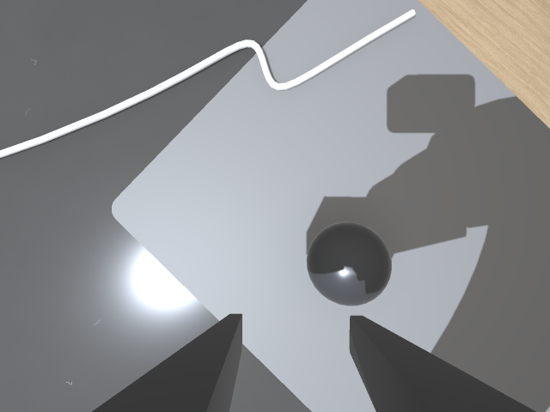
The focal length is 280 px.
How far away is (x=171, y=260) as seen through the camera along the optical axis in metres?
0.22

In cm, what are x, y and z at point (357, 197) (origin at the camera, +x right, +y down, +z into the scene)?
(6.5, -0.6, 22.1)

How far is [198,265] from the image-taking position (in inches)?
8.79

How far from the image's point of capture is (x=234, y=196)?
0.729ft

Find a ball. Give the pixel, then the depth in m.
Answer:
[349, 263], 0.166 m

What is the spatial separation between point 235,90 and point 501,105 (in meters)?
0.21

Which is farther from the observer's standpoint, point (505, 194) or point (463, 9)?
point (463, 9)

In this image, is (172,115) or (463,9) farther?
(463,9)

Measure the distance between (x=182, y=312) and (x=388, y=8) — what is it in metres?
0.29

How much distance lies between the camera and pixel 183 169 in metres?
0.22

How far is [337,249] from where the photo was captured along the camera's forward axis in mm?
171

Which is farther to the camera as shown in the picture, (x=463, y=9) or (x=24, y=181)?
(x=463, y=9)

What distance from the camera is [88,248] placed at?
0.740ft

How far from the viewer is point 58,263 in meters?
0.23

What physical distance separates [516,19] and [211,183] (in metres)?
1.10

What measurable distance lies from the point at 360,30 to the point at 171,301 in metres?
0.26

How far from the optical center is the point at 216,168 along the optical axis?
0.22m

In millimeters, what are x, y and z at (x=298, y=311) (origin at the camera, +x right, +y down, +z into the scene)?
(19, 84, 223)
